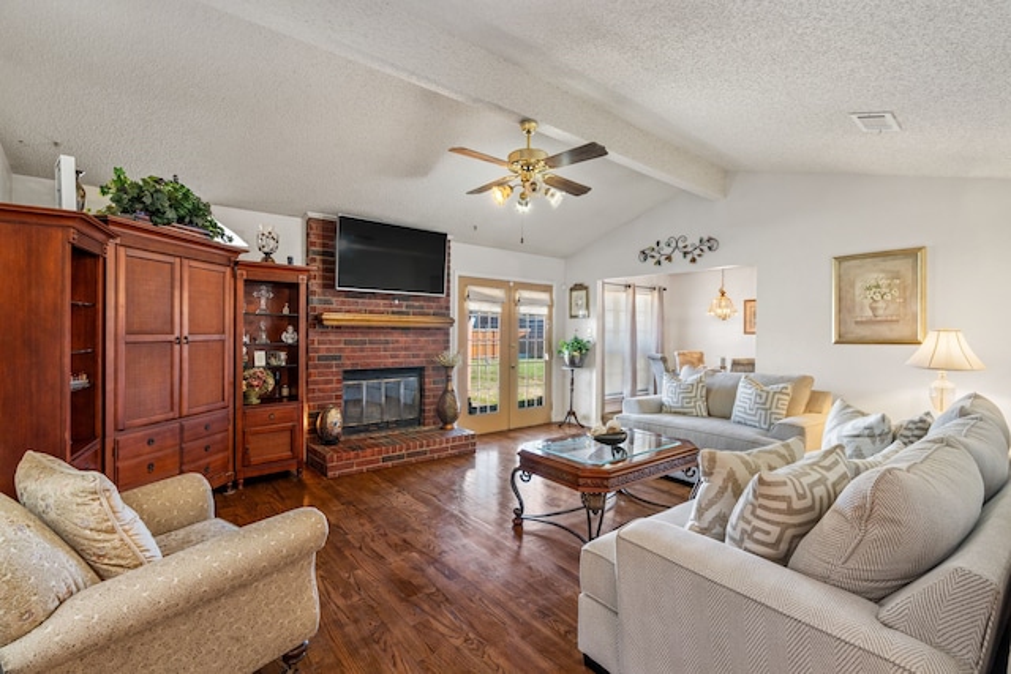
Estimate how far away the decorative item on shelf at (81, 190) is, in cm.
281.6
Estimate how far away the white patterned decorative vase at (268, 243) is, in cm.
405.1
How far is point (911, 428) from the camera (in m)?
2.090
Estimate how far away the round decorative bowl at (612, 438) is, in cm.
314.8
